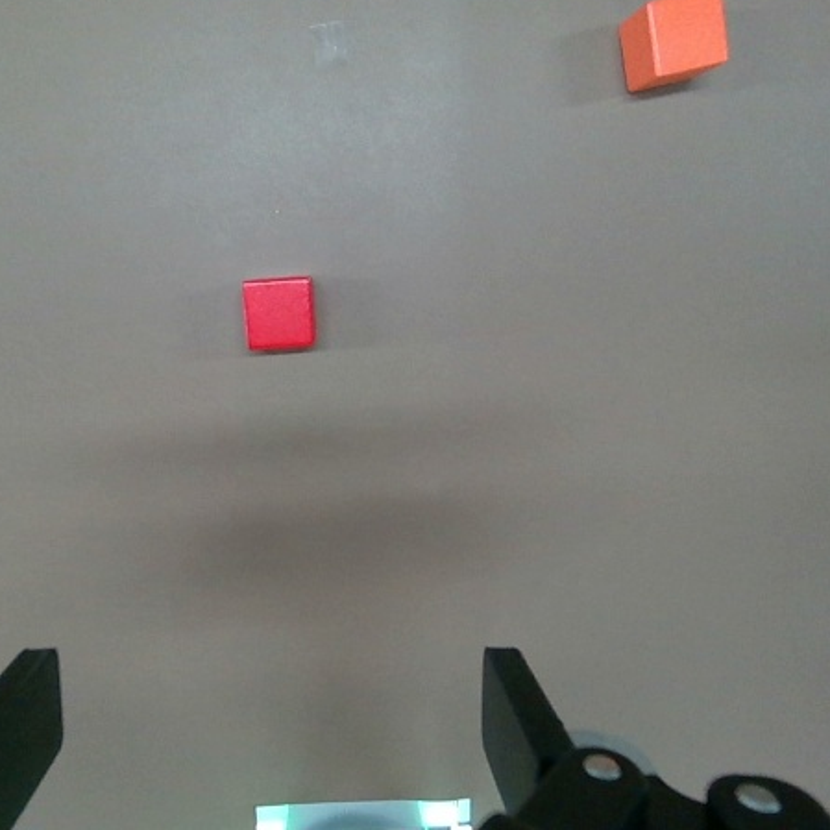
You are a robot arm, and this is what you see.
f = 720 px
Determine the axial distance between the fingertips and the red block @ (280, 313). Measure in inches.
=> about 14 inches
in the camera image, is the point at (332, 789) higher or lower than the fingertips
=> lower
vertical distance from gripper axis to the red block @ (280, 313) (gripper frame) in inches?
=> up: 4 inches
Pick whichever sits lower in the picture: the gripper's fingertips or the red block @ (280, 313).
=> the gripper's fingertips
